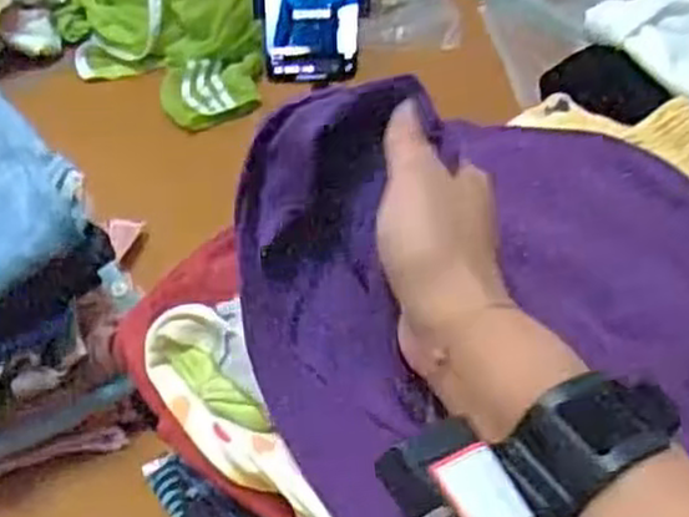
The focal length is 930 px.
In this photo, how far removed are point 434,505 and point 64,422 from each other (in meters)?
0.40

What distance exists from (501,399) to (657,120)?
0.21 meters

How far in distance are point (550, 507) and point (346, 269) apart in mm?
154

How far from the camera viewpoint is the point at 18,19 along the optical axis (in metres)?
1.03

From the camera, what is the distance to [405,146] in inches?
15.90

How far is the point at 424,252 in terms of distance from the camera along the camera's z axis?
1.199 feet

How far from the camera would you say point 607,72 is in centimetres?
54.5

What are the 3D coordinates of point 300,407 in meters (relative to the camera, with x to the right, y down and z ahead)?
(-0.020, 0.068, 0.419)

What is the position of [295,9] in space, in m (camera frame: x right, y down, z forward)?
(-0.039, -0.189, 0.725)

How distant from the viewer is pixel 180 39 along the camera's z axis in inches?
41.15

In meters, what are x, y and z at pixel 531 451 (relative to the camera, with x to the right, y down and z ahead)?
(0.063, 0.066, 0.325)

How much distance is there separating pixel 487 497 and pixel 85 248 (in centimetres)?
36.9

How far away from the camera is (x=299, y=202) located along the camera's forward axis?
1.402ft

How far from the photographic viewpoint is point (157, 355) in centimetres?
48.8

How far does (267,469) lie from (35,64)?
0.81m

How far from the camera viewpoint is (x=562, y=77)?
56.1 centimetres

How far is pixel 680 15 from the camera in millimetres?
575

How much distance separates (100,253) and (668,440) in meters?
0.40
